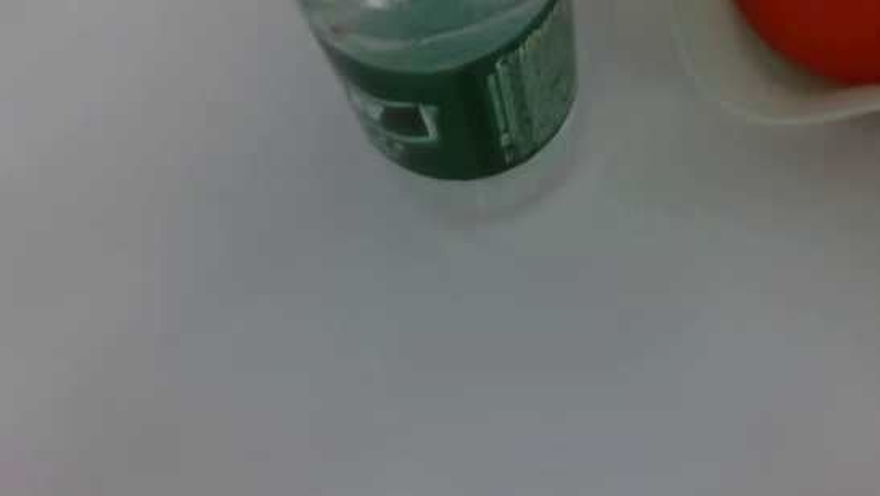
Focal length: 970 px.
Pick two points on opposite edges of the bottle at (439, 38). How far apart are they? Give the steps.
Real size ≈ 5.9 cm
Endpoints: (314, 38), (575, 38)
Size in pixels = 575 − 314 = 261 px
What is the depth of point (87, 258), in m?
0.28
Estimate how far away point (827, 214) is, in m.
0.26
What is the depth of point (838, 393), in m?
0.25
